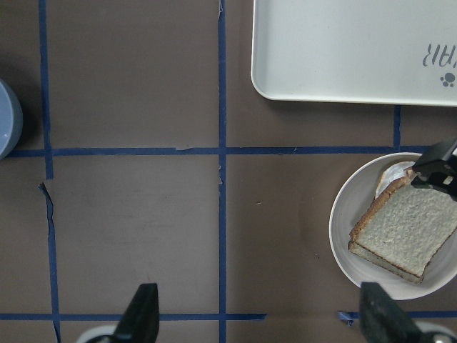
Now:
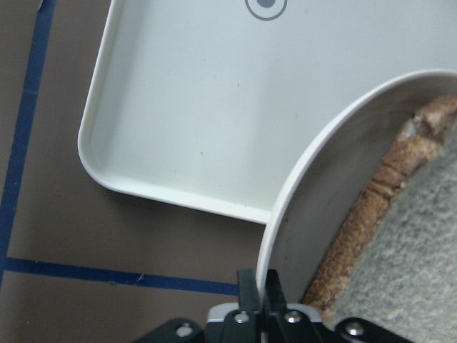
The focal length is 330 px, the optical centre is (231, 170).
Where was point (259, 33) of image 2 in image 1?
out of view
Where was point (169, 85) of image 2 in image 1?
[289, 37]
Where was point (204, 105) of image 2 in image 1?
[310, 43]
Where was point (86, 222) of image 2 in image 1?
[261, 122]
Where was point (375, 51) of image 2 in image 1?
out of view
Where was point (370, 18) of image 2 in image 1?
out of view
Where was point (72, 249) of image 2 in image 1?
[256, 138]
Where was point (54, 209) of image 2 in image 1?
[244, 118]
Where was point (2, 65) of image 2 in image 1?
[207, 50]
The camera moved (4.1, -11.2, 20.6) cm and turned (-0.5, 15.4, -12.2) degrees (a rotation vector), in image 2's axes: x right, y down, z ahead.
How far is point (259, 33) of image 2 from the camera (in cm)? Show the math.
Same point in image 1: out of view, so can't triangulate
Estimated depth ≈ 26.3 cm
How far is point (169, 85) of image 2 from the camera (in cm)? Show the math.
Same point in image 1: (289, 37)
Lens distortion: small
With the camera's turn undone = (289, 37) rotated by (0.5, -15.4, 12.2) degrees = (227, 42)
Parallax in x = 227 − 169 = 58 px
Pixels from centre = 227 − 231 = -4 px
Depth = (focal length × move right − pixels from centre × move ahead) ÷ parallax = (330 × 4.1 − (-4) × 20.6) ÷ 58 = (1353 − (-82.4)) ÷ 58 = 1435.4 ÷ 58 = 24.7 cm
